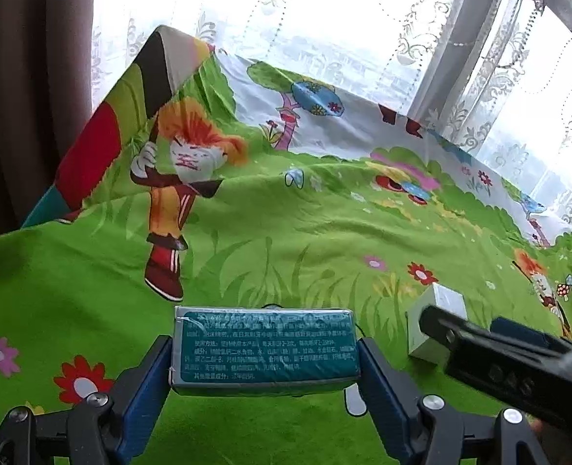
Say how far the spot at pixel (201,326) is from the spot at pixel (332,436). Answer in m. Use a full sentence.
The spot at pixel (332,436) lies at a distance from the spot at pixel (201,326) of about 0.108 m.
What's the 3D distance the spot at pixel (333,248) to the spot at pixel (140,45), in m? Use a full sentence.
The Euclidean distance from the spot at pixel (333,248) to the spot at pixel (140,45) measures 0.479 m.
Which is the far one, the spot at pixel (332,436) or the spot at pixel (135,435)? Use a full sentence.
Looking at the spot at pixel (332,436) and the spot at pixel (135,435), the one further back is the spot at pixel (332,436).
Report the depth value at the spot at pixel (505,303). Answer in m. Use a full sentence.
By my estimate, the spot at pixel (505,303) is 0.298 m from the camera.
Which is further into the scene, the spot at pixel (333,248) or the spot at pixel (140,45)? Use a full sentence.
Between the spot at pixel (333,248) and the spot at pixel (140,45), the object deeper in the scene is the spot at pixel (140,45).
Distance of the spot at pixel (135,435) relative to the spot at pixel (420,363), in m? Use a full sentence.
Taking depth into account, the spot at pixel (420,363) and the spot at pixel (135,435) are 0.205 m apart.
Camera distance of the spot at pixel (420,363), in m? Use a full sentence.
Along the camera's viewing axis, the spot at pixel (420,363) is 0.199 m out.
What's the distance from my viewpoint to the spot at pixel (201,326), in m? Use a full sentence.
The camera is separated from the spot at pixel (201,326) by 0.100 m.
